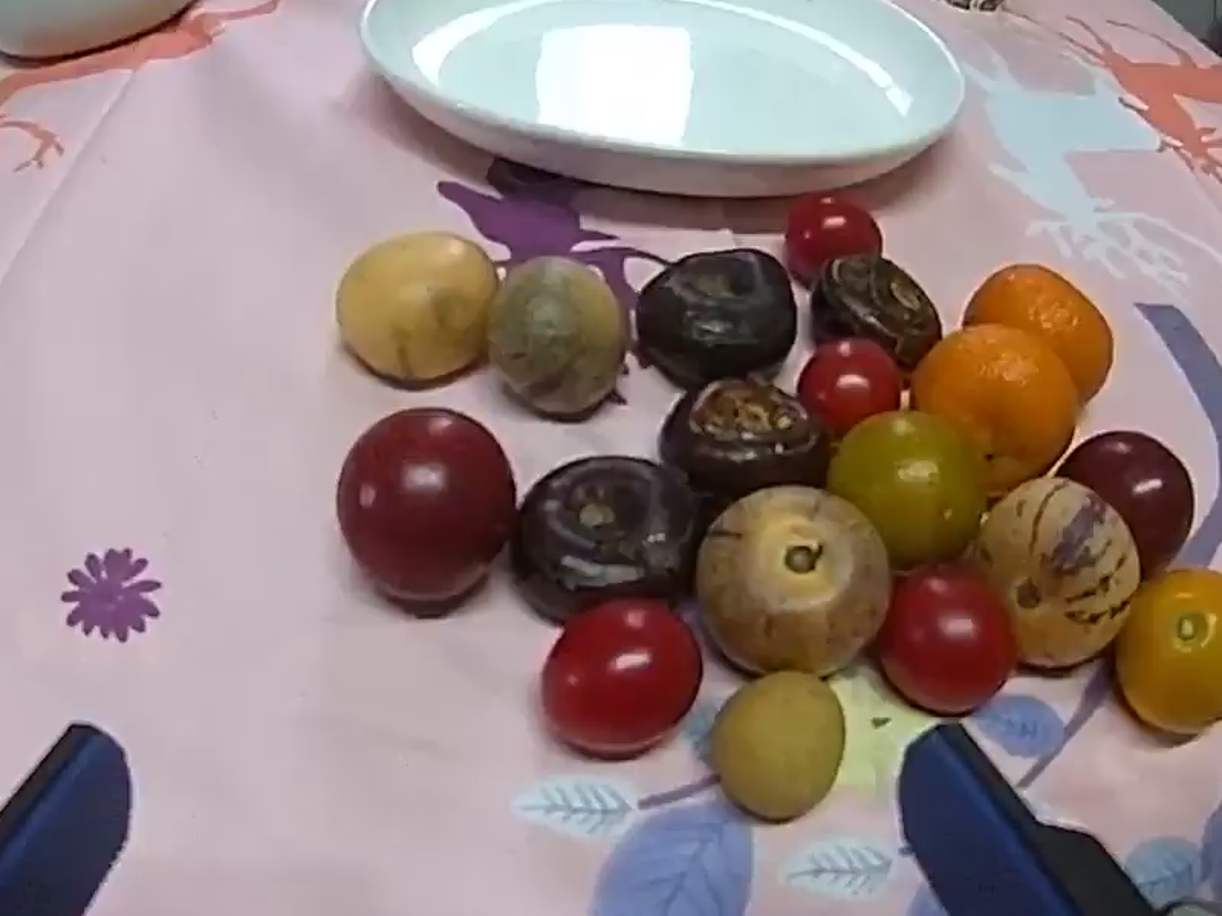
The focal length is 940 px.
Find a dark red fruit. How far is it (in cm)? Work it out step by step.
Location: (422, 499)
Endpoints: (375, 583), (473, 419)
Size in the image = √((473 - 375)² + (583 - 419)²) = 191 px
Real size ≈ 4.1 cm
Depth = focal length × real size / size in the image = 940 × 4.1 / 191 = 20.2 cm
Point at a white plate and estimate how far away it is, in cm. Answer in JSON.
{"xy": [652, 63], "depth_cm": 39.0}
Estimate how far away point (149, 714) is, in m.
0.19
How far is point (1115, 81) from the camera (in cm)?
41.1
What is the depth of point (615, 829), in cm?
17.5
